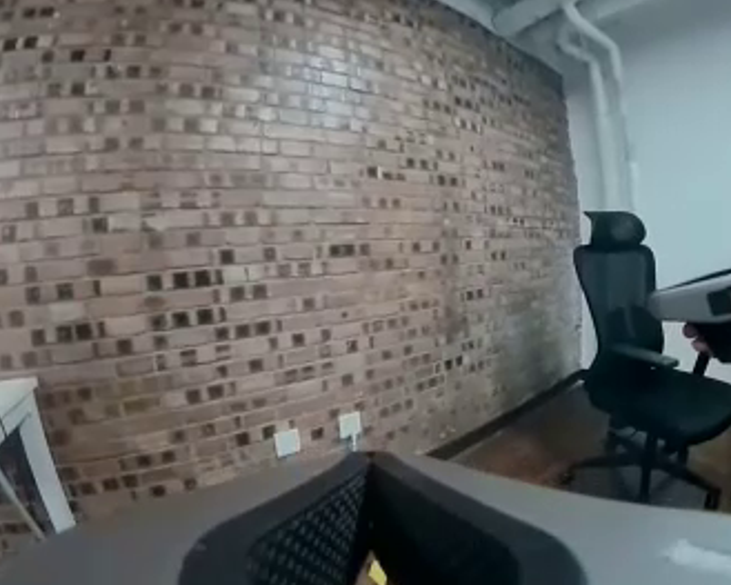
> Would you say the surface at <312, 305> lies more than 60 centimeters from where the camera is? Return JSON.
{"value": true}
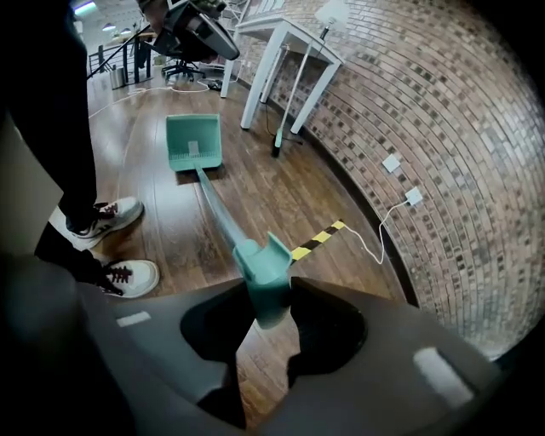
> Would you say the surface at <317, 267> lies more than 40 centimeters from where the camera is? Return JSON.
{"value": true}
